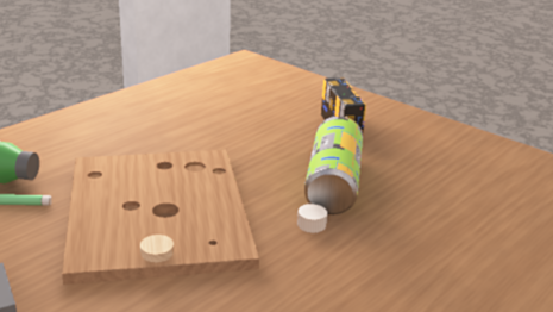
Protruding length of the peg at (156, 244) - 9 millimetres
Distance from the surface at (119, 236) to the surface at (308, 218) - 180 millimetres
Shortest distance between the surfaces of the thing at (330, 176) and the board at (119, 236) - 63 millimetres
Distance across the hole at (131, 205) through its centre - 18 millimetres
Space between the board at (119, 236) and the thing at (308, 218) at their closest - 51 millimetres
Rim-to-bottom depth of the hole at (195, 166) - 5 millimetres
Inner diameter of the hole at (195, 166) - 24 millimetres
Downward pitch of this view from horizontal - 28°
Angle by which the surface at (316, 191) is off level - 90°
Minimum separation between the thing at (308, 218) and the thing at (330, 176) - 4 millimetres
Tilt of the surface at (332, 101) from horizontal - 89°
